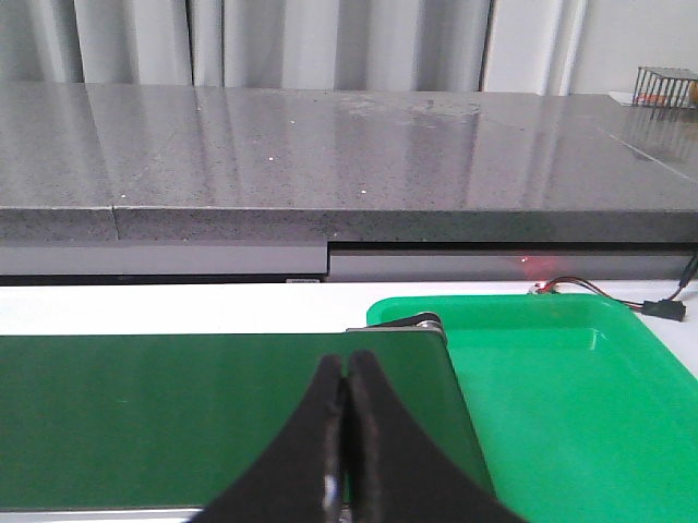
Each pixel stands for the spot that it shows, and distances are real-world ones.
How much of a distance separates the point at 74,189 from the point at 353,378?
582 mm

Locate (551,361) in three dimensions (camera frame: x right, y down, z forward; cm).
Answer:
(19.1, 10.4, 50.0)

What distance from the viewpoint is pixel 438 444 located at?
0.325m

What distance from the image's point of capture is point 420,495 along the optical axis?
65 mm

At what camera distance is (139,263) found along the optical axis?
1.939 feet

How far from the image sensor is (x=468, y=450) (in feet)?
1.055

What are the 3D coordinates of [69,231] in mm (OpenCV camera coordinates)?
(-285, -18, 559)

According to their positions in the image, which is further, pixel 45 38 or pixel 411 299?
pixel 45 38

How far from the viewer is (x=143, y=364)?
0.378 metres

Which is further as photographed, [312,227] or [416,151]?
[416,151]

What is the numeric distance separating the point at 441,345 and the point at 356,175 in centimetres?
30.9

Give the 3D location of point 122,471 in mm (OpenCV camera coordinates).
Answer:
(-123, 123, 300)

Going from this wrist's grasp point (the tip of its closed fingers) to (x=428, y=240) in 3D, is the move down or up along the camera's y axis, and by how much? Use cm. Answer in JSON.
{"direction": "up", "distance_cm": 4.1}

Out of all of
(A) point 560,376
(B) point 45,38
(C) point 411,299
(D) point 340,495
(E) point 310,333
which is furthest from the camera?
(B) point 45,38

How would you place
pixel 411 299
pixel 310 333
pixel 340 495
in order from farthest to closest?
pixel 411 299 → pixel 310 333 → pixel 340 495

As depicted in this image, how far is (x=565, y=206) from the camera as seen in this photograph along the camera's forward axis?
59.2 centimetres

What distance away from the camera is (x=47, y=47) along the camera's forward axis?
1045mm

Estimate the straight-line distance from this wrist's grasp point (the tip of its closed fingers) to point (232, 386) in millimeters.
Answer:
265

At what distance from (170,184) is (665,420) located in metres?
0.532

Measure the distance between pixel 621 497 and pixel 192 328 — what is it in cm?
38.4

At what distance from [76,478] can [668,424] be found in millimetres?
424

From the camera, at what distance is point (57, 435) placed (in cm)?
32.0

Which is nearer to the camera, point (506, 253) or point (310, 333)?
point (310, 333)

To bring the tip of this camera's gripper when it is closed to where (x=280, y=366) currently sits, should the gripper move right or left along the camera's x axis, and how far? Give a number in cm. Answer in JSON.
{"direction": "left", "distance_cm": 4.9}

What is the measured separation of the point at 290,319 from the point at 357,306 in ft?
0.242

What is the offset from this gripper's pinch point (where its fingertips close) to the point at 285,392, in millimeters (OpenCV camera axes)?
(-43, 64, 242)

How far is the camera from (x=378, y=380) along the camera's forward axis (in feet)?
0.323
